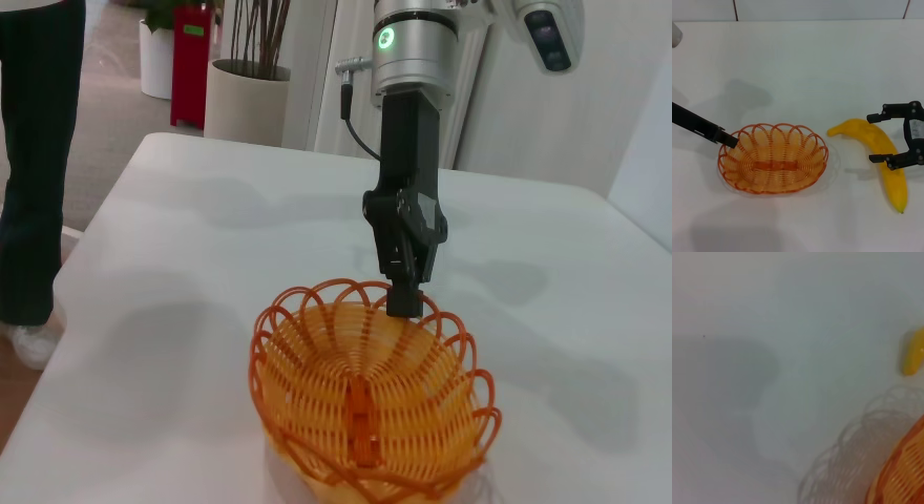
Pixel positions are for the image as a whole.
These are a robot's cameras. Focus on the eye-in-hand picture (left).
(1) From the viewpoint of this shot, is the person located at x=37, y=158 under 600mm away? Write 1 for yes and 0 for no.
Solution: 0
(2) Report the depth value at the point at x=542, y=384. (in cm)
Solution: 43.6cm
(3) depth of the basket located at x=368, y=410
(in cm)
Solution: 36.9cm
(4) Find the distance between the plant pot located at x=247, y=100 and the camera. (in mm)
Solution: 2124mm
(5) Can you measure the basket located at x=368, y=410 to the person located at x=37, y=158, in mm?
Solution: 1182mm
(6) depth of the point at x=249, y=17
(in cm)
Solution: 249.9cm
